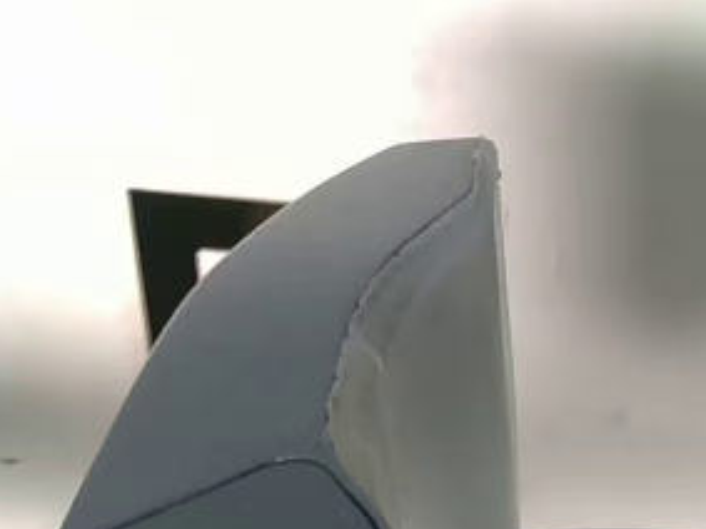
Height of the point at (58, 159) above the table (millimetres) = 0
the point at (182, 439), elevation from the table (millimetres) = 169
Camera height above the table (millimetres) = 225
